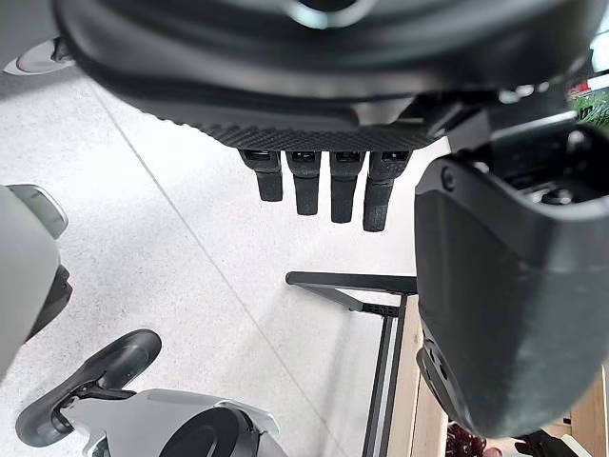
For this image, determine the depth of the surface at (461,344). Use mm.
Estimated at 74 millimeters.
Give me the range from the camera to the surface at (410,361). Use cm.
42.9 centimeters, roughly.
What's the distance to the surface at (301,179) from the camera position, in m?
Close to 0.166 meters.
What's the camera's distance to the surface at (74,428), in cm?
Roughly 38.4 centimeters.
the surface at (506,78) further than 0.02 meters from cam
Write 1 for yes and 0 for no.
1
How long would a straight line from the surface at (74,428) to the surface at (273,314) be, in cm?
Best guess: 37.1 centimeters.
